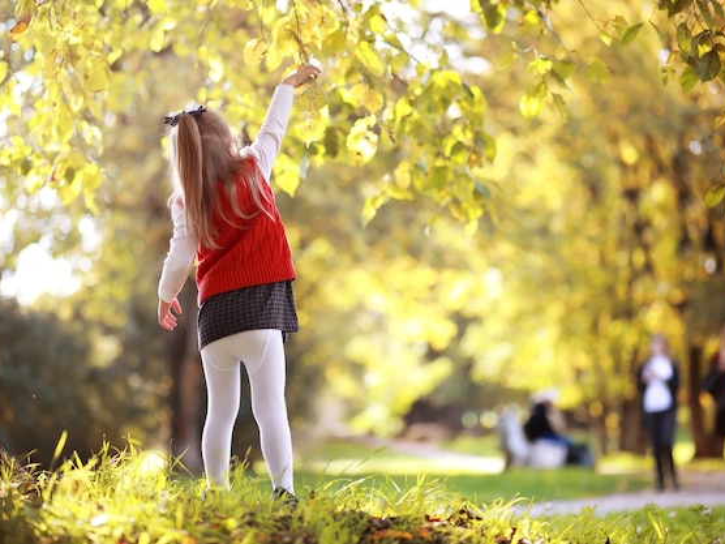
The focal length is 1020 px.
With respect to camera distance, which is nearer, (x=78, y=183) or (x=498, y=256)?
(x=78, y=183)

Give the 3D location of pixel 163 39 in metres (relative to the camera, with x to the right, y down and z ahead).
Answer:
(-1.31, -1.52, 6.70)

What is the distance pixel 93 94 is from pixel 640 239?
13.8 metres

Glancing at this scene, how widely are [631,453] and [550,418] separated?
4542 mm

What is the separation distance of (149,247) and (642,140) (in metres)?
8.25

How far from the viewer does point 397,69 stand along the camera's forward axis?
5.54 m

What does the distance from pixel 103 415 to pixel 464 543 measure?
14.1 m

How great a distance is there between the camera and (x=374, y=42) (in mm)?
5175

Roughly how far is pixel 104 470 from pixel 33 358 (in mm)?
12209

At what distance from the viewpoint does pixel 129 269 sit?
56.2 feet

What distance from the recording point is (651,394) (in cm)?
1181

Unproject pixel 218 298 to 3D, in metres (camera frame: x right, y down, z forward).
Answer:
(-0.64, 0.12, 4.52)

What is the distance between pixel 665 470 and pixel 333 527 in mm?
9122

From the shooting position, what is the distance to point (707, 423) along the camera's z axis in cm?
2278

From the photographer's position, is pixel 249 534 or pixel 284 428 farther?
pixel 284 428

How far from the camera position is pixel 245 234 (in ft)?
14.9

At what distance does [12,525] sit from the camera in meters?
3.52

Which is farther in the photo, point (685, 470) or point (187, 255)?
point (685, 470)

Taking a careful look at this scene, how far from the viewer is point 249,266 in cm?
450

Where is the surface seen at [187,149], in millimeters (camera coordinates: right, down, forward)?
(-775, -541, 4504)

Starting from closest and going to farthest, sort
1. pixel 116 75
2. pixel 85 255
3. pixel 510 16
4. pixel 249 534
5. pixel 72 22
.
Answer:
pixel 249 534 → pixel 72 22 → pixel 116 75 → pixel 510 16 → pixel 85 255

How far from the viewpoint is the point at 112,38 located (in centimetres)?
617

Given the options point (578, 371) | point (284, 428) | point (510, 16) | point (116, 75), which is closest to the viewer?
point (284, 428)
